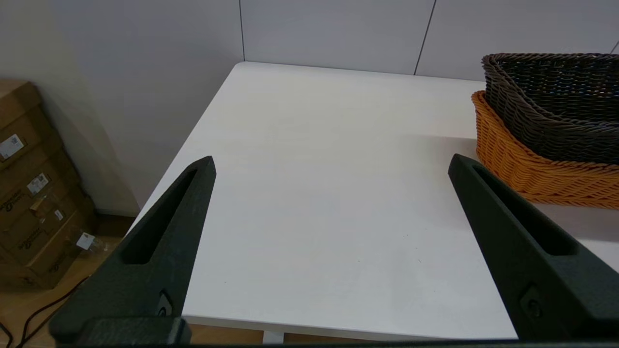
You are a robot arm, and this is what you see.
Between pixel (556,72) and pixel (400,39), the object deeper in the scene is pixel (400,39).
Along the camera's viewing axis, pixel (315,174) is 437 mm out.
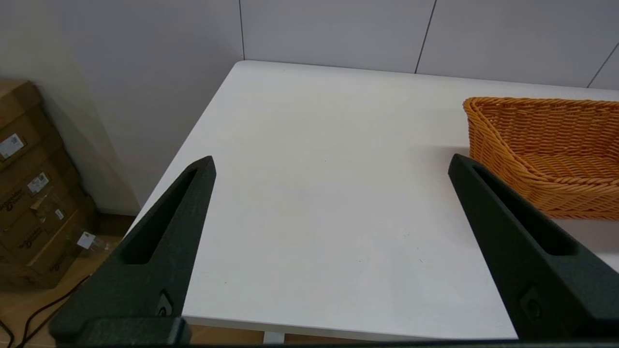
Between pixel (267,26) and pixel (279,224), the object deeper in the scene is pixel (267,26).
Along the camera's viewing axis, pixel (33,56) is 747 mm out.
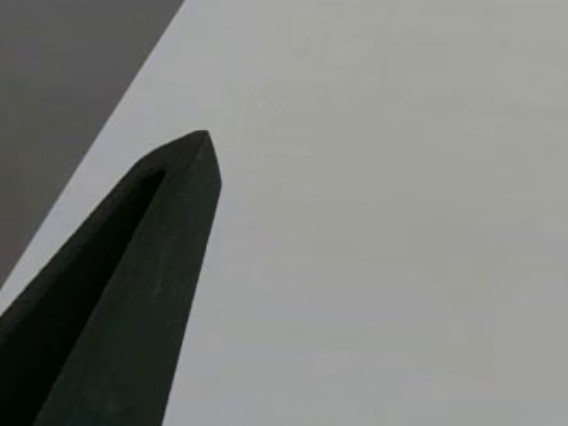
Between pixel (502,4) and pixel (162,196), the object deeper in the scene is pixel (502,4).
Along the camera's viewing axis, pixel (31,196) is 1096 mm out.
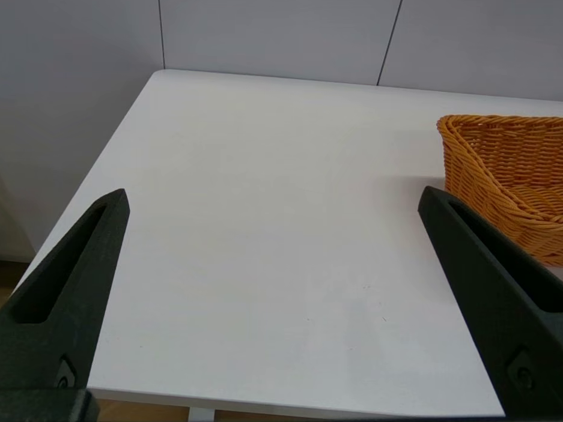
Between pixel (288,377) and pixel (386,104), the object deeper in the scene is pixel (386,104).
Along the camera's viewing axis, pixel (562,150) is 482 mm out.
